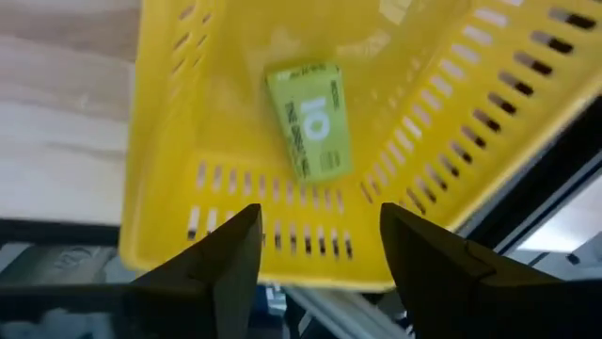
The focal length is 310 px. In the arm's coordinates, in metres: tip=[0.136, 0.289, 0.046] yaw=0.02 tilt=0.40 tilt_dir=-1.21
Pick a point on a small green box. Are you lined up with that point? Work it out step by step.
Small green box: pixel (308, 121)
Where the gripper would land: (309, 145)
Gap right in the image ~ -0.001 m
Gap up in the image ~ 0.012 m
Image right, in the arm's axes = (cos(yaw), sin(yaw)) = (cos(0.02), sin(0.02)) = (1.000, 0.020)
Image up, in the arm's axes = (-sin(yaw), cos(yaw)) = (-0.020, 1.000)
Move = gap right * image right + gap up * image up = -0.001 * (1.000, 0.020) + 0.012 * (-0.020, 1.000) = (-0.001, 0.012) m
Target = tip + move = (0.136, 0.289) + (-0.001, 0.012) = (0.135, 0.301) m
Length of the move = sqrt((-0.001)**2 + 0.012**2) = 0.012 m
Lined up (within 0.02 m)? 0.012 < 0.02, so yes
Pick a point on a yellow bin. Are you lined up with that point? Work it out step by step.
Yellow bin: pixel (443, 142)
Where the gripper would land: (309, 145)
Gap right in the image ~ 0.051 m
Gap up in the image ~ 0.012 m
Image right, in the arm's axes = (cos(yaw), sin(yaw)) = (cos(0.02), sin(0.02)) = (1.000, 0.020)
Image up, in the arm's axes = (-sin(yaw), cos(yaw)) = (-0.020, 1.000)
Move = gap right * image right + gap up * image up = 0.051 * (1.000, 0.020) + 0.012 * (-0.020, 1.000) = (0.051, 0.013) m
Target = tip + move = (0.136, 0.289) + (0.051, 0.013) = (0.187, 0.302) m
Length of the move = sqrt(0.051**2 + 0.013**2) = 0.053 m
Lined up (within 0.02 m)? 0.053 >= 0.02, so no
